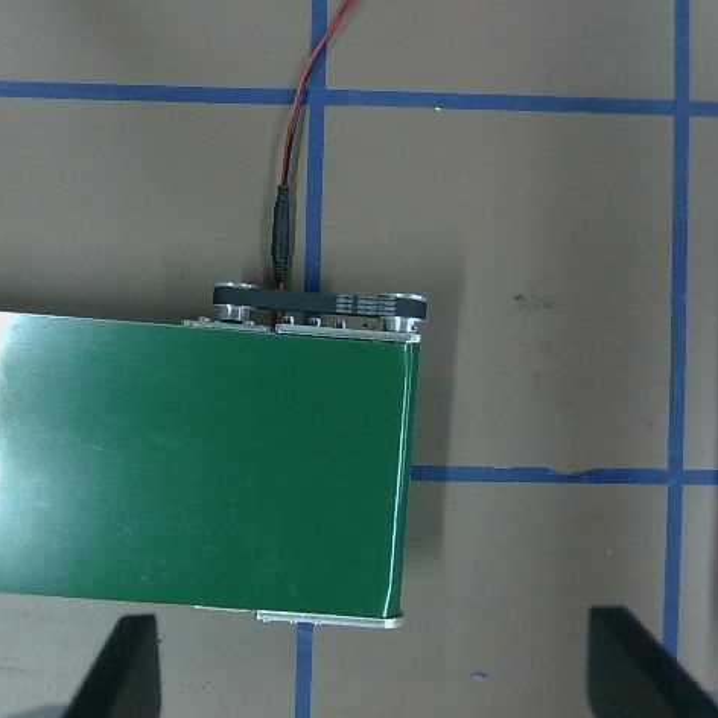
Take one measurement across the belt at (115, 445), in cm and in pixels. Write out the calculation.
Physical size ~ 15.0 cm
Opposite edges: (107, 596), (122, 321)
Size in pixels = sqrt((122 - 107)**2 + (596 - 321)**2) = 275 px
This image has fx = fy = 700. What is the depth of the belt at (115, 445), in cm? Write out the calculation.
Depth = focal length * physical size / size in pixels = 700 * 15.0 / 275 = 38.2 cm
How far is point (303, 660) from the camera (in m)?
0.453
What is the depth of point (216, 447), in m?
0.384
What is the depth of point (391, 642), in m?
0.455
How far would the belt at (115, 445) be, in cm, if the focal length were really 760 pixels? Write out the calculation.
Depth = focal length * physical size / size in pixels = 760 * 15.0 / 275 = 41.5 cm
